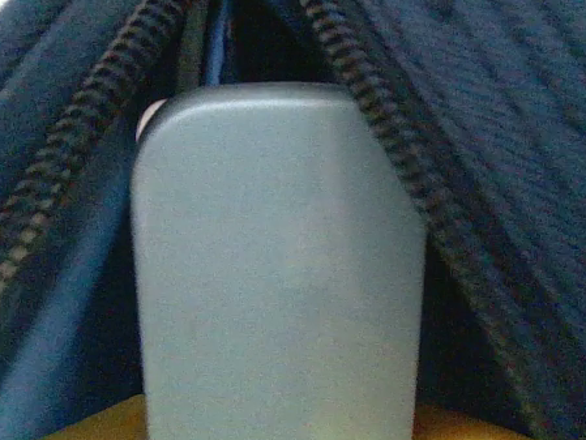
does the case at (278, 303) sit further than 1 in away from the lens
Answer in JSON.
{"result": true}
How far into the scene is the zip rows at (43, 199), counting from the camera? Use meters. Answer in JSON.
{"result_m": 0.054}
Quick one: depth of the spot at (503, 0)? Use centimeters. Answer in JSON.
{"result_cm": 6.0}
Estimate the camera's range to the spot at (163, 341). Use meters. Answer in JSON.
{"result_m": 0.062}
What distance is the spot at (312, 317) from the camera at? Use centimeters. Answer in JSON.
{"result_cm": 6.3}
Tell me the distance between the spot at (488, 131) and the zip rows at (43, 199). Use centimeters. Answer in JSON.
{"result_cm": 5.0}
